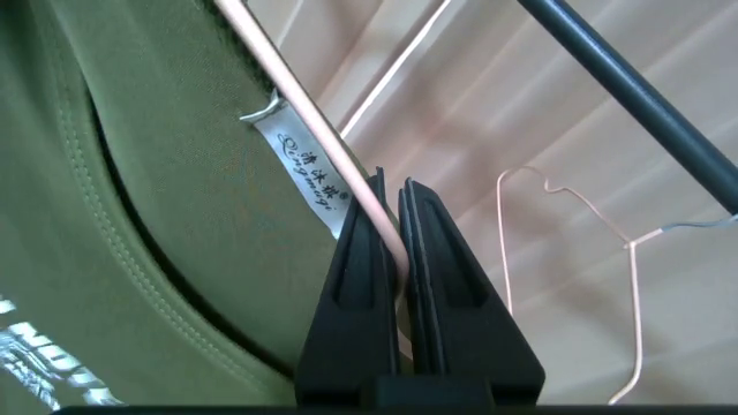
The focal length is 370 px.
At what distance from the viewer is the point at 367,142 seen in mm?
633

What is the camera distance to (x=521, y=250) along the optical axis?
1.877 ft

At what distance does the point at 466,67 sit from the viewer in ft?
1.62

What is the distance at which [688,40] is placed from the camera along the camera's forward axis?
372 millimetres

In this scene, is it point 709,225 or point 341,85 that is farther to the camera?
point 341,85

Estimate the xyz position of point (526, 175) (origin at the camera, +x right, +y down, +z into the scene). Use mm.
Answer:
(221, -45, 518)

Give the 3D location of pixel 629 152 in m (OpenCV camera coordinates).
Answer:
(0.317, -0.067, 0.447)

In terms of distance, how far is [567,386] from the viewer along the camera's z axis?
642 millimetres

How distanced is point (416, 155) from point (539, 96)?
0.20 metres

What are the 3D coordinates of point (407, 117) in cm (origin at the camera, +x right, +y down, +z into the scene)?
(6.1, -14.0, 57.3)

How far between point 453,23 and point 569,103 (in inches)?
6.93

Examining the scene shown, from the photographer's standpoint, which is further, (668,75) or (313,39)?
(313,39)

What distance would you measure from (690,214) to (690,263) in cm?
6.9

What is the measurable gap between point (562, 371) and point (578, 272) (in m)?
0.21

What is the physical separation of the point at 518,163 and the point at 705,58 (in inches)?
8.45

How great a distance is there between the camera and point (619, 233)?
491mm

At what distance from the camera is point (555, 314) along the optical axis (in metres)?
0.59

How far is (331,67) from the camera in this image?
0.60m

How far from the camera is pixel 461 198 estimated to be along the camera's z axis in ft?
1.91

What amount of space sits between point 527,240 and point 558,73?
242 millimetres
